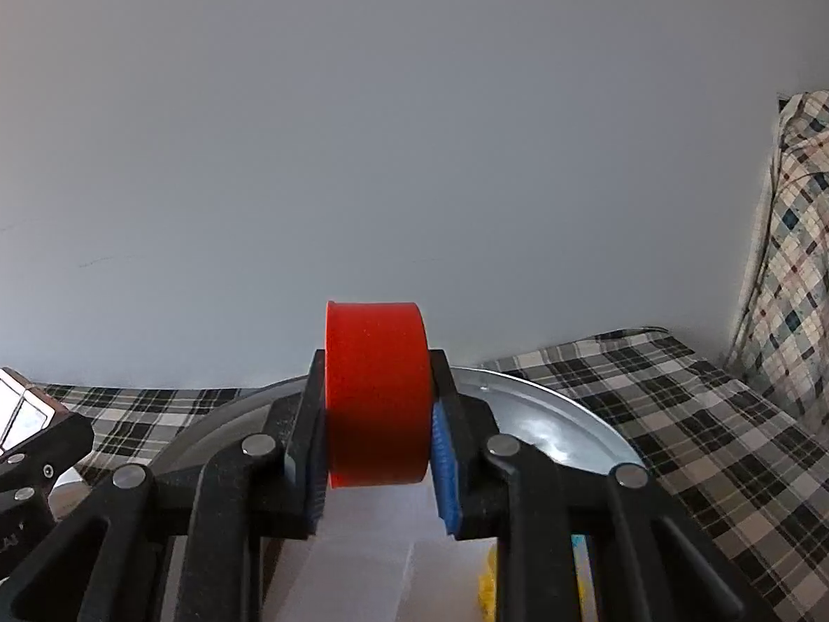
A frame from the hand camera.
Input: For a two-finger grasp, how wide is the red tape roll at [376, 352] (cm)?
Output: 2.4 centimeters.
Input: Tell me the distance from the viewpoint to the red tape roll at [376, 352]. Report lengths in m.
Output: 0.099 meters.
